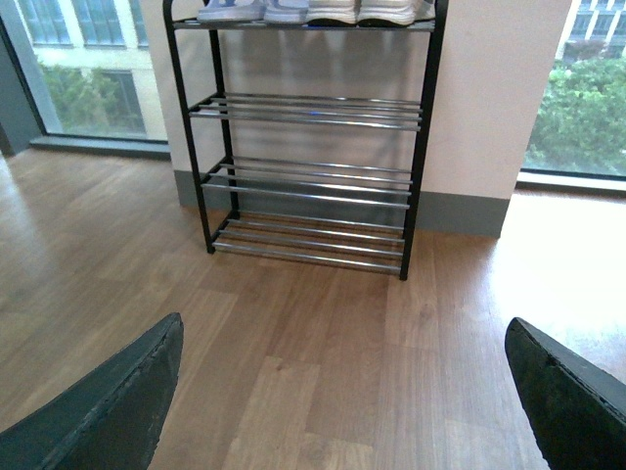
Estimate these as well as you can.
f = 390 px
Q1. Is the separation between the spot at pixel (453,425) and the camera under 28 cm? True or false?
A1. false

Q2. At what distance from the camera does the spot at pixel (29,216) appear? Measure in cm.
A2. approximately 117.7 cm

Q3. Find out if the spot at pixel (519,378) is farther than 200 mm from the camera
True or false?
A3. false

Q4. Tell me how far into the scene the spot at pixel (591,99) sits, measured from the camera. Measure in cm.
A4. approximately 117.1 cm

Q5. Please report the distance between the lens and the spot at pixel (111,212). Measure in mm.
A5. approximately 1194 mm

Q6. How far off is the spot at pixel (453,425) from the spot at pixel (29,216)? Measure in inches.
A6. approximately 50.3 in

